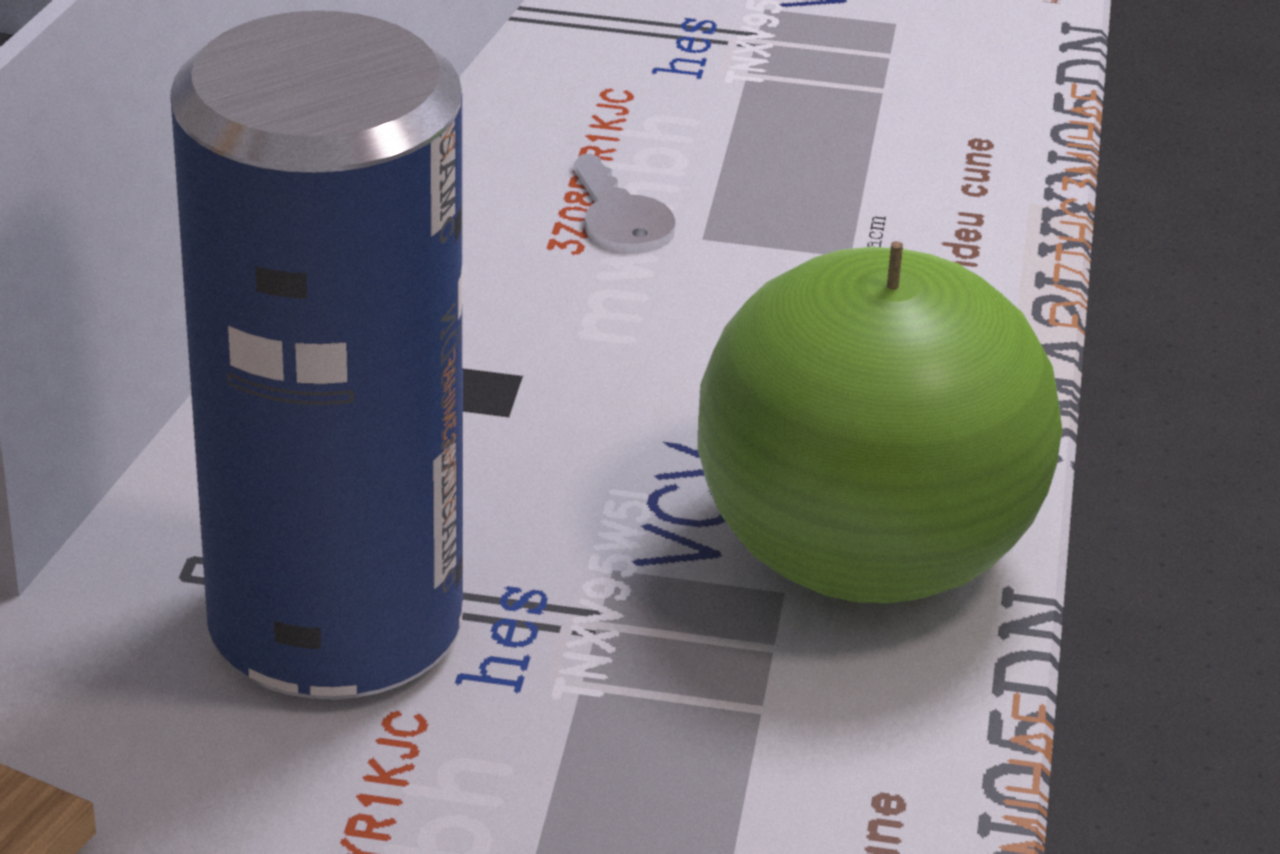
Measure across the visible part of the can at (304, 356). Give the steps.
Actual size ~ 5.2 cm
Opposite edges: (189, 364), (462, 346)
Size in the image = sqrt((462 - 189)**2 + (364 - 346)**2) = 274 px
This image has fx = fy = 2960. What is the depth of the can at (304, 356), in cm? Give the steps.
Distance = focal length * actual size / size in the image = 2960 * 5.2 / 274 = 56.2 cm
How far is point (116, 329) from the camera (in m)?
0.638
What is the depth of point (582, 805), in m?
0.580
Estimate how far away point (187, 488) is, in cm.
65.5
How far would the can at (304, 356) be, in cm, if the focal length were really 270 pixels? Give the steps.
Distance = focal length * actual size / size in the image = 270 * 5.2 / 274 = 5.1 cm
